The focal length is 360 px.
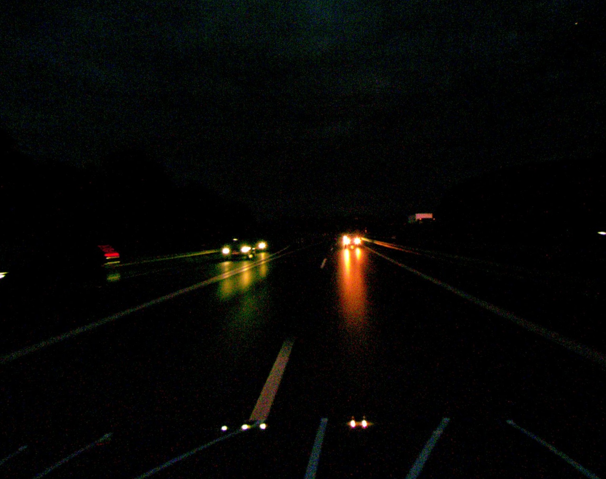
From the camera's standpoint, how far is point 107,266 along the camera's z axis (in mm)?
10506

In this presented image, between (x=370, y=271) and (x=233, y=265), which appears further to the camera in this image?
(x=233, y=265)

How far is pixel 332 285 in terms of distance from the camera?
1151 cm

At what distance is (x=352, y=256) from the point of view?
81.3ft

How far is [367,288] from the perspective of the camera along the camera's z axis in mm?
10700

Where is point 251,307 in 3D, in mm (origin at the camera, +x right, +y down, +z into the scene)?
(-1193, 1596, 8549)

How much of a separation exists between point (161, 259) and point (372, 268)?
13.0 metres

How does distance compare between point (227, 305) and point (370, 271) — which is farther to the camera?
point (370, 271)

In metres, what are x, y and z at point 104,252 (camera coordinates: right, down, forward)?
(-5.65, 0.38, 10.68)

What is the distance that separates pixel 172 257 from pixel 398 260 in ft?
46.9

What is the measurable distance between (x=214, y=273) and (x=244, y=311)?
8.89m

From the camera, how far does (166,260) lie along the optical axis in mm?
22756

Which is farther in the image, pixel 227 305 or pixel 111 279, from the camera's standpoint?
pixel 111 279

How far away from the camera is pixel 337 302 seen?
866 centimetres

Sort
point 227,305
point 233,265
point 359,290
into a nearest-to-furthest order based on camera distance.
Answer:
1. point 227,305
2. point 359,290
3. point 233,265

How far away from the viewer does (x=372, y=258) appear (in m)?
21.8

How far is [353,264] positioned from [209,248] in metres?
23.0

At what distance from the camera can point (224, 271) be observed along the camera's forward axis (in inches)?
694

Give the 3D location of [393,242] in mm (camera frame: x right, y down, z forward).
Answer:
(6922, 207, 27147)

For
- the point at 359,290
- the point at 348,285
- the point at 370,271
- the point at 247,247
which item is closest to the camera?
the point at 359,290

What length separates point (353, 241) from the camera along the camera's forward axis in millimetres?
44323

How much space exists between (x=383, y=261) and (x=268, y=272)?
265 inches

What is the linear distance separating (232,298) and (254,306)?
1.43 meters
